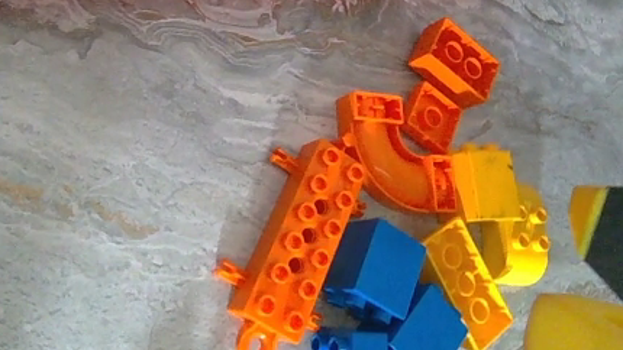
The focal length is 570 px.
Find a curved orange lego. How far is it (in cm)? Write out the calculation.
Position in the image: (412, 181)
Edge pixels: (344, 96), (439, 211)
Span in the image = √((439 − 344)² + (211 − 96)²) = 149 px
Real span ≈ 8.2 cm
Distance from the camera = focal length × real span ÷ span in the image = 570 × 8.2 ÷ 149 = 31.4 cm
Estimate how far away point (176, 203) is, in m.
0.272
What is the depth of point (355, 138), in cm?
30.6
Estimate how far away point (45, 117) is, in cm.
25.8
